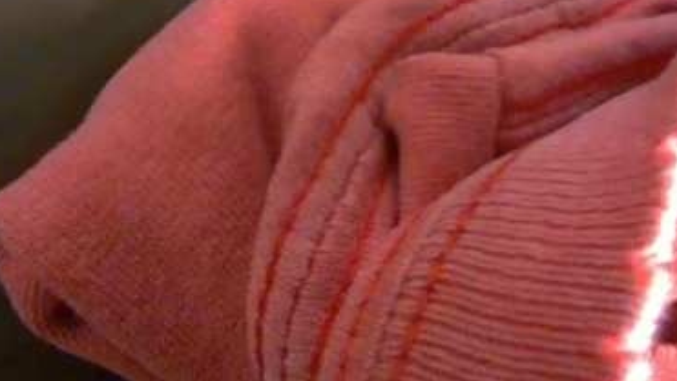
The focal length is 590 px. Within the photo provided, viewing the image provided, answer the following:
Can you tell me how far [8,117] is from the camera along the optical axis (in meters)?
0.073

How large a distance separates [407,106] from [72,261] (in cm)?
4.2

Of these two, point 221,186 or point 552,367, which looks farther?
point 221,186

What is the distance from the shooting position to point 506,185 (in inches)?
2.37

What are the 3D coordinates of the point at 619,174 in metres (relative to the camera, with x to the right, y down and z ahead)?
(0.027, -0.002, 0.056)

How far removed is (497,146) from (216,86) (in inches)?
1.41

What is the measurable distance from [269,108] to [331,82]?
1.0 centimetres

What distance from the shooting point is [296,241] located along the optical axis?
0.222 feet

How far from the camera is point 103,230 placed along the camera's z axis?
0.070 meters

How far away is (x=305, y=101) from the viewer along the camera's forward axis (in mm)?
71

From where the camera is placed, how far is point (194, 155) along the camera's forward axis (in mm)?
75

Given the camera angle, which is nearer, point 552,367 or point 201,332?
point 552,367

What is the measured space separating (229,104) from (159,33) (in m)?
0.014

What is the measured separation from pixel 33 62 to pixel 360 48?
39 millimetres

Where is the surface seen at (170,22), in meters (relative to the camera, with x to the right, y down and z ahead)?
(-0.022, -0.022, 0.082)

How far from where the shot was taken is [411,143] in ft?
0.221

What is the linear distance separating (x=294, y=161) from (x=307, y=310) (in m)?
0.017

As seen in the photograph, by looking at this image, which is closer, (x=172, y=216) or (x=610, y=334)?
(x=610, y=334)

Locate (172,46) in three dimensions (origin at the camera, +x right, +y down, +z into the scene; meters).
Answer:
(-0.021, -0.018, 0.078)

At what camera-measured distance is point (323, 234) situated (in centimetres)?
6.7

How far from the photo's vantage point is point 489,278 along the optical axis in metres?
0.057
